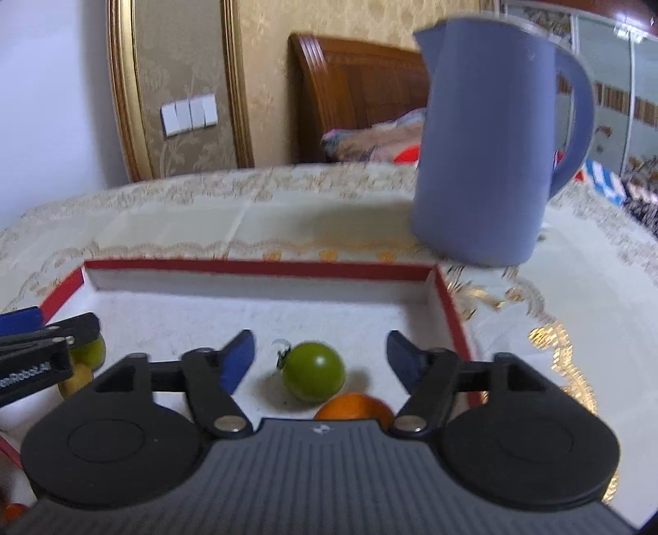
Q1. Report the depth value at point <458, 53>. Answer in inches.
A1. 7.7 in, roughly.

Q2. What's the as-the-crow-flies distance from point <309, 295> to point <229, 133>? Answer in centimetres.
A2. 84.4 cm

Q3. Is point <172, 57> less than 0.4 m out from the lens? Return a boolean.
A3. false

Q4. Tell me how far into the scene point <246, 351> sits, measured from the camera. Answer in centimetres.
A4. Somewhere near 11.5 cm.

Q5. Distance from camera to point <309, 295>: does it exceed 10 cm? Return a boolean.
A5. true

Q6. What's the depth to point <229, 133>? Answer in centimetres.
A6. I'd say 89.3 cm.

